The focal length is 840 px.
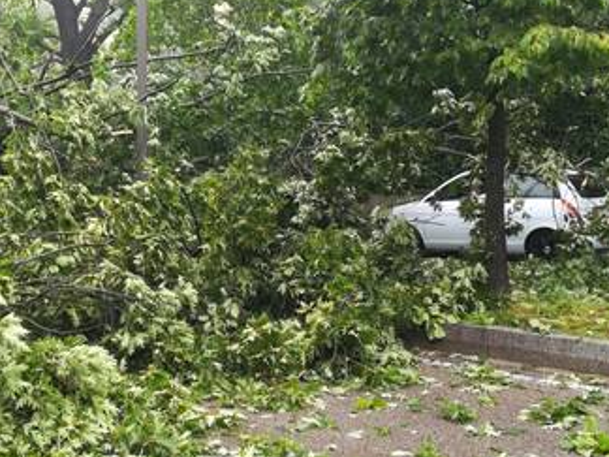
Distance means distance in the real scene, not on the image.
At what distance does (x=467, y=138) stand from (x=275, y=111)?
244 centimetres

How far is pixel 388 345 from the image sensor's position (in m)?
7.09

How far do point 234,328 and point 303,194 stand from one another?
228 cm

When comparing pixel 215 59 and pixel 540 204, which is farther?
pixel 540 204

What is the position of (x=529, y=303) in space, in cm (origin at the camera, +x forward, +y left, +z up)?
(823, -210, -71)

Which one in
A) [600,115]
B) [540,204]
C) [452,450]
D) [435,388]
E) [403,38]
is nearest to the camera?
[452,450]

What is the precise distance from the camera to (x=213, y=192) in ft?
25.7

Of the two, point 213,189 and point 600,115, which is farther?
point 600,115

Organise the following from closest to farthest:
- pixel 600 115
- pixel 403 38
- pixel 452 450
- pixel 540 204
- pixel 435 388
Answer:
1. pixel 452 450
2. pixel 435 388
3. pixel 403 38
4. pixel 600 115
5. pixel 540 204

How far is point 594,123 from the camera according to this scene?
10.5 meters

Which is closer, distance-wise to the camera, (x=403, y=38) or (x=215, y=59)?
(x=403, y=38)

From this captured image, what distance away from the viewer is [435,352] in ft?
24.8

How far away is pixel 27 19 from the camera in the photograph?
34.3 feet

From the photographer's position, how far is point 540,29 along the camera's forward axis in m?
6.32

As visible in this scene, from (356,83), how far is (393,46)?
0.71 meters

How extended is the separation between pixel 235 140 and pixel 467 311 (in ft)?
11.8

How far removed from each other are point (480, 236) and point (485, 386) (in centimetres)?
305

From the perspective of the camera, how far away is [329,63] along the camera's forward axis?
8013mm

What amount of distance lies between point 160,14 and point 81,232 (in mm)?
6539

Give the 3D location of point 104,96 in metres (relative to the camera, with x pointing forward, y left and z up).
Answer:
(8.02, 1.96, 1.29)

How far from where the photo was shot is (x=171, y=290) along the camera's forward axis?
267 inches

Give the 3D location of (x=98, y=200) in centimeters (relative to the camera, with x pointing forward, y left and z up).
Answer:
(676, 170, 23)

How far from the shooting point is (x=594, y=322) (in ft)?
24.0
